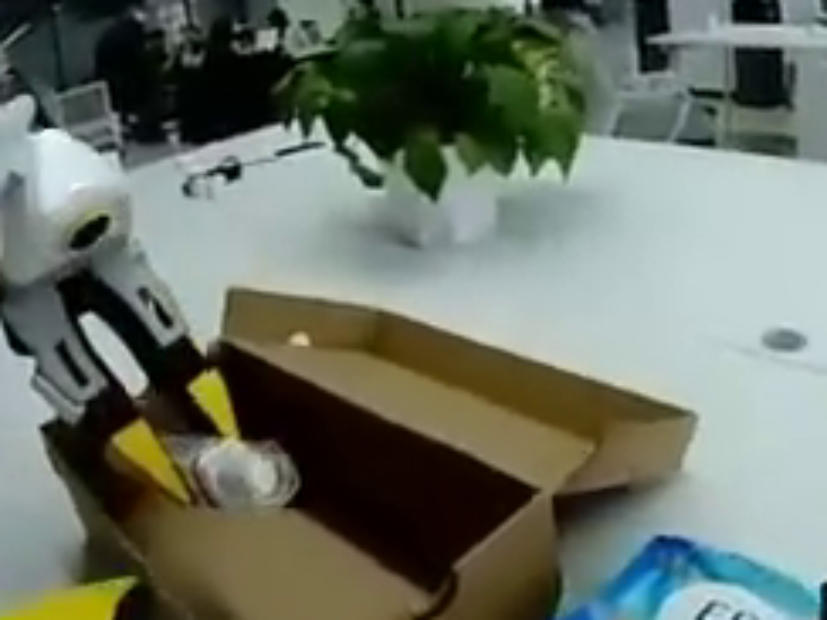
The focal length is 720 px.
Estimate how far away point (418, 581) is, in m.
0.375
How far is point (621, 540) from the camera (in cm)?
39.1
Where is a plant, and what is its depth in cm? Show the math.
Location: (482, 86)
Endpoints: (427, 15), (434, 198)
Apparent size = √((434 - 427)² + (198 - 15)²) = 183 px
Physical size ≈ 20.1 cm
Depth = focal length · physical size / apparent size = 720 · 20.1 / 183 = 79.1 cm
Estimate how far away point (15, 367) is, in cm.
68.7
